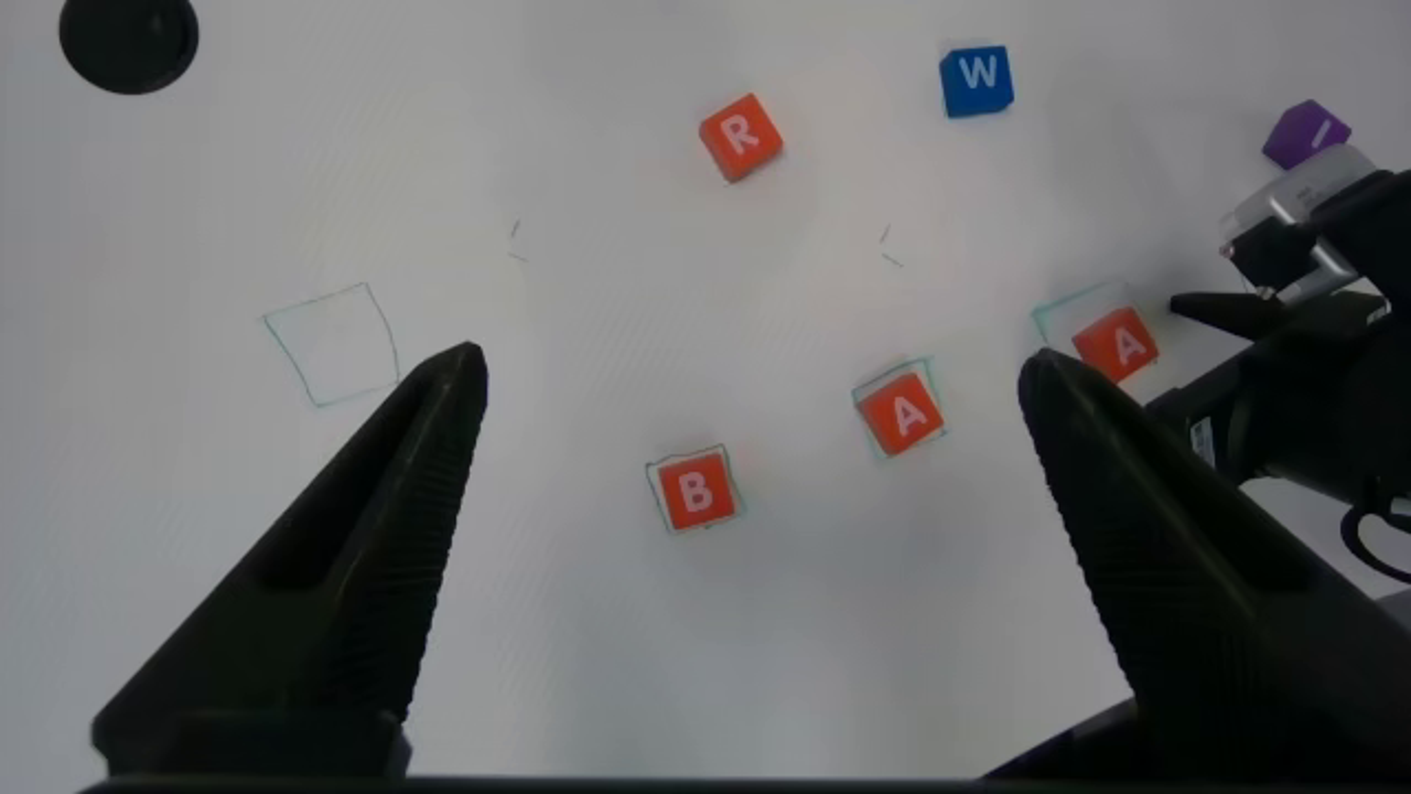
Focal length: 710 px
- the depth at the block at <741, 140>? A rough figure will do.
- 13 inches
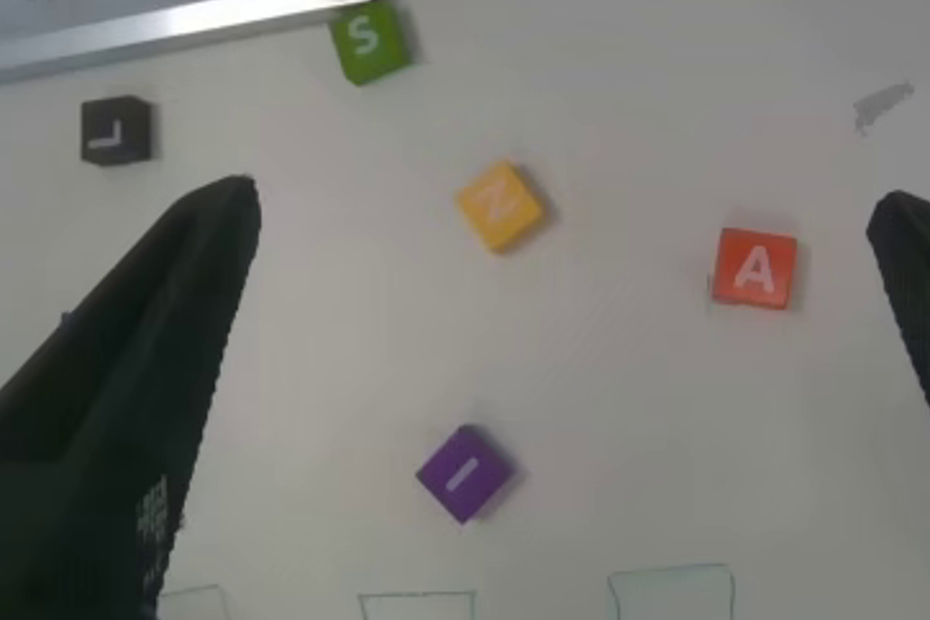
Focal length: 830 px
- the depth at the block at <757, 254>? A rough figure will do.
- 13 inches
